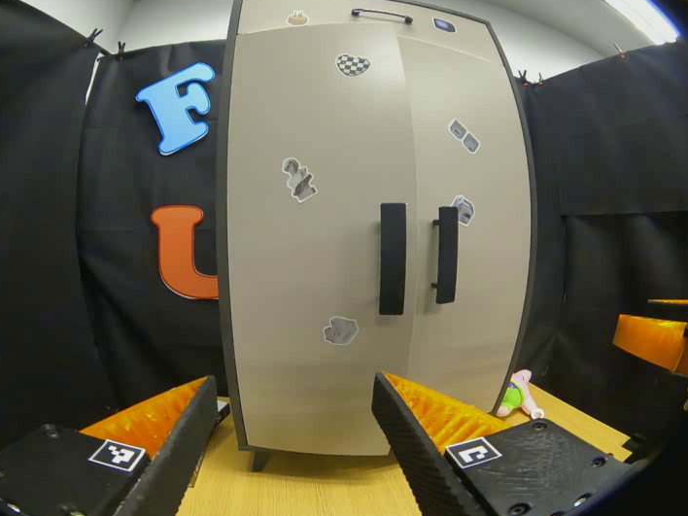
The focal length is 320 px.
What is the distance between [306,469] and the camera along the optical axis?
1.702ft

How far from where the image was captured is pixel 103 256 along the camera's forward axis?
0.797 m

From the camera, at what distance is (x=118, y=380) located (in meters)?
0.853

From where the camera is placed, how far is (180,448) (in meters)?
0.077

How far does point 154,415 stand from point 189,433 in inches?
0.62

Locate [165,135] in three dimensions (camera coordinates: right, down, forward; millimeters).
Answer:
(-597, -477, 857)

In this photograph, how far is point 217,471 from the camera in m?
0.478

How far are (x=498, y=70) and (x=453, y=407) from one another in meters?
0.620

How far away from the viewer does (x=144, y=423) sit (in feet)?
0.265

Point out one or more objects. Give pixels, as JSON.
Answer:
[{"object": "beige shoe cabinet", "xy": [361, 9]}, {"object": "pale wooden tabletop", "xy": [304, 515]}]

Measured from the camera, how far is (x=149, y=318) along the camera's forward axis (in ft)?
2.868

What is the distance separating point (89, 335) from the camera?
0.746 meters

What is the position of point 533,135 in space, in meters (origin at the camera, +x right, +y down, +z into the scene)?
(0.814, -0.553, 1.026)

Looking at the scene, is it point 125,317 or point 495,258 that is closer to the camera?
point 495,258

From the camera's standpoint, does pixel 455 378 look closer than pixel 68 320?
Yes

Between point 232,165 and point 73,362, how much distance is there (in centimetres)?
90.8

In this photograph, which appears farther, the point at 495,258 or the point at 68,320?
the point at 68,320

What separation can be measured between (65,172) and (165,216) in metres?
0.400
